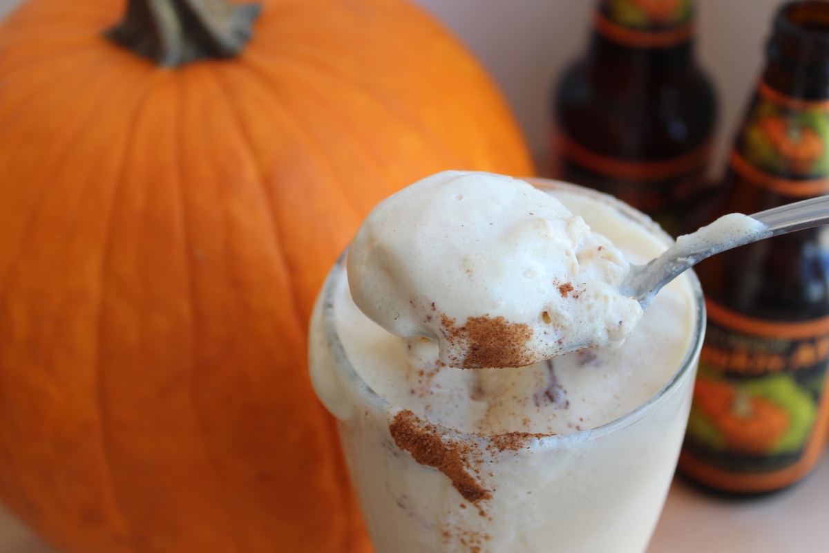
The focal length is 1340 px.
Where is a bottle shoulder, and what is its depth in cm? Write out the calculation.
Location: (634, 110)
Endpoints: (553, 104), (716, 117)
Span in the image = sqrt((716 - 553)^2 + (117 - 104)^2) = 164 px
True span: about 6.0 cm
Depth = focal length * true span / span in the image = 1340 * 6.0 / 164 = 49.0 cm
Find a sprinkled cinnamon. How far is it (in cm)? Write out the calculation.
Location: (439, 453)
Endpoints: (394, 415), (490, 497)
Span in the image = sqrt((490 - 394)^2 + (497 - 415)^2) = 126 px
True span: about 2.5 cm
Depth = focal length * true span / span in the image = 1340 * 2.5 / 126 = 26.6 cm
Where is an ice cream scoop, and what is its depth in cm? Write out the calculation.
Location: (489, 271)
Endpoints: (352, 244), (638, 303)
Span in the image = sqrt((638 - 352)^2 + (303 - 244)^2) = 292 px
True span: about 5.8 cm
Depth = focal length * true span / span in the image = 1340 * 5.8 / 292 = 26.6 cm
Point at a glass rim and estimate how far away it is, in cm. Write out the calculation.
Location: (539, 439)
Endpoints: (331, 352), (702, 319)
Span in the image = sqrt((702 - 331)^2 + (352 - 319)^2) = 372 px
True span: about 7.9 cm
Depth = focal length * true span / span in the image = 1340 * 7.9 / 372 = 28.5 cm
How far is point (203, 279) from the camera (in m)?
0.35
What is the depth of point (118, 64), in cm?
37.9
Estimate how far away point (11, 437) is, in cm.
37.0
